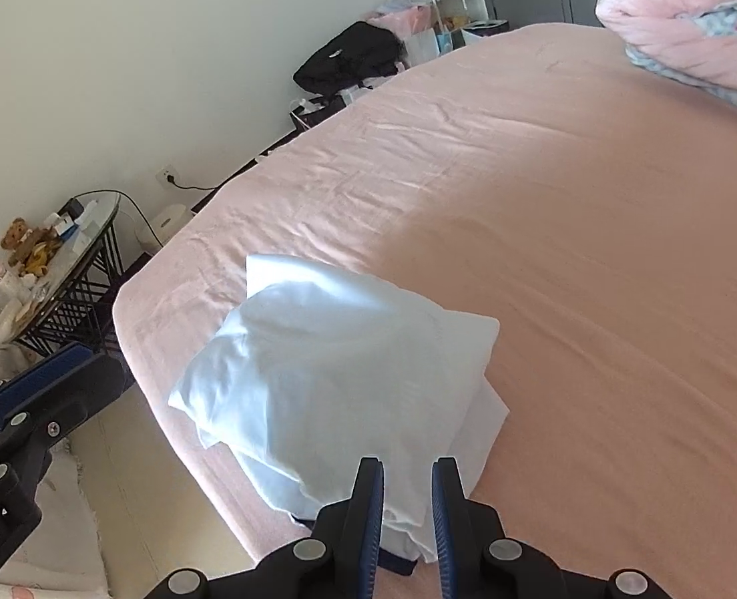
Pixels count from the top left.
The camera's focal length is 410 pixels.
**I'd like the distance from the camera to pixel (177, 475).
Options: 2.32 metres | 1.54 metres | 0.67 metres | 1.02 metres**
1.02 metres

**Check whether pixel (306, 57) lies at a greater depth than pixel (115, 182).
Options: No | Yes**
Yes

**Pixel (666, 511) is how far from pixel (71, 334)?
Options: 1.71 metres | 1.08 metres**
1.71 metres

**I want to know how far pixel (666, 511) is from the camera.
Options: 0.10 metres | 0.05 metres | 0.03 metres | 0.19 metres**
0.19 metres

**is pixel (194, 449) nearer to camera compared to pixel (75, 189)
Options: No | Yes**
Yes

**Estimate the true distance between pixel (177, 475) and pixel (115, 182).
Options: 0.74 metres | 1.20 metres**
1.20 metres

